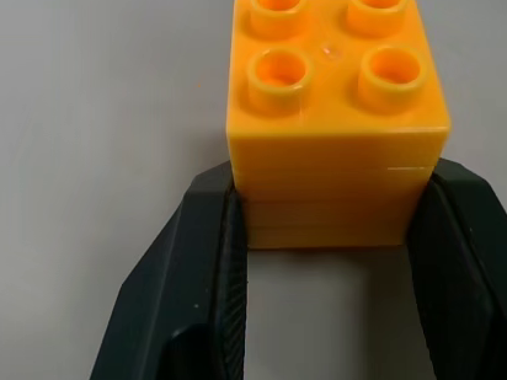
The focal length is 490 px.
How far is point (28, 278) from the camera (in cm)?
9.6
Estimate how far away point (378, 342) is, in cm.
8.5
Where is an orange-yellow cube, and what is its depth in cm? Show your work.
Pixel: (335, 114)
Endpoints: (226, 116), (447, 110)
Size in the image = √((447 - 226)² + (116 - 110)²) = 221 px
Physical size ≈ 3.3 cm
Depth = focal length · physical size / size in the image = 490 · 3.3 / 221 = 7.3 cm
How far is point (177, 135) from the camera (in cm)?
11.2
